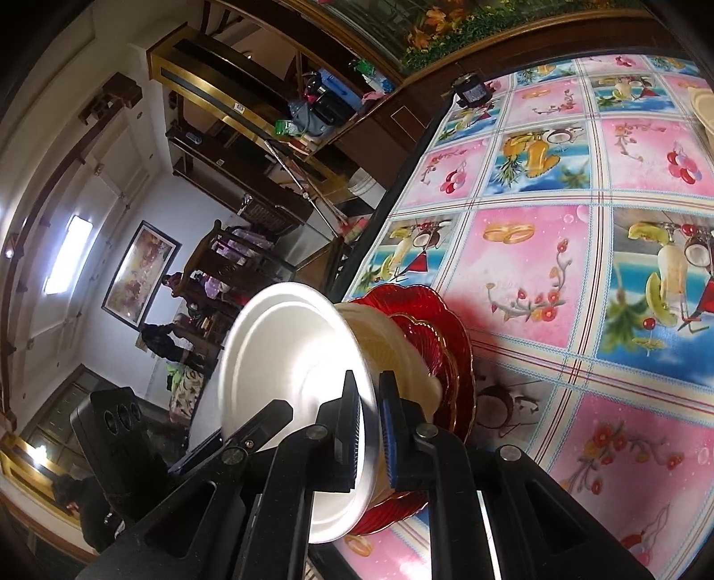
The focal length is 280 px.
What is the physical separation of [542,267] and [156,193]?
535.2 cm

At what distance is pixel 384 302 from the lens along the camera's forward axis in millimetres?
236

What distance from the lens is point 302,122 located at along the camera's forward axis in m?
1.471

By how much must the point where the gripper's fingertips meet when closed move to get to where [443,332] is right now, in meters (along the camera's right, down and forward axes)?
(0.052, -0.020, 0.048)

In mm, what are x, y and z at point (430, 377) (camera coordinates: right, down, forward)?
(39, 41, 154)

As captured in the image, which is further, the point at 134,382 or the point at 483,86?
the point at 134,382

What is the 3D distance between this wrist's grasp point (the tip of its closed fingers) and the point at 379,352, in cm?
2.2

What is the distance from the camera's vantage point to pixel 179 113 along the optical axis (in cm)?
215.2

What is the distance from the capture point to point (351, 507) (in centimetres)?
9.3

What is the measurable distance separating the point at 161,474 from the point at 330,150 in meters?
2.203

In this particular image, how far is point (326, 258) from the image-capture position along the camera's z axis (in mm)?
1199

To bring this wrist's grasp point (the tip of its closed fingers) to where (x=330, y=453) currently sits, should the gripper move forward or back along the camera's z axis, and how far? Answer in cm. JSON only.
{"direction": "back", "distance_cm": 5.3}

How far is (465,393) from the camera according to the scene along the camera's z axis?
14.3 cm

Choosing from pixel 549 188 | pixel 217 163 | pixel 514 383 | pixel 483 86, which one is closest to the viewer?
pixel 514 383

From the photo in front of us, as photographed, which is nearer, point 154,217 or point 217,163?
point 217,163

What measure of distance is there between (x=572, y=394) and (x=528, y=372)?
37 mm

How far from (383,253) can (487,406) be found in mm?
243

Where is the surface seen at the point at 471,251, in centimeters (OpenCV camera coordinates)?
(10.3, -5.3, 24.5)

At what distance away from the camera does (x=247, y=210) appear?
387.6 centimetres

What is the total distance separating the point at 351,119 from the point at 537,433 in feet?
5.465

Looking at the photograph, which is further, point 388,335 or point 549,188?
point 549,188

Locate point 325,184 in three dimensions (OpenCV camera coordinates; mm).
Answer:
(-339, -1058, 2183)

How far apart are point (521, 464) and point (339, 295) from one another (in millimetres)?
345

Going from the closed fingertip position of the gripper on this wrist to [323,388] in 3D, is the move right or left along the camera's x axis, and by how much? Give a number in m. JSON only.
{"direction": "left", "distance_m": 0.030}

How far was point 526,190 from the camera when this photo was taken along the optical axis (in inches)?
8.72

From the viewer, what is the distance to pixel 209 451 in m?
0.170

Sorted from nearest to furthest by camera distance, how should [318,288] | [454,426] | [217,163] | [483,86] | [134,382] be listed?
[454,426]
[483,86]
[318,288]
[217,163]
[134,382]
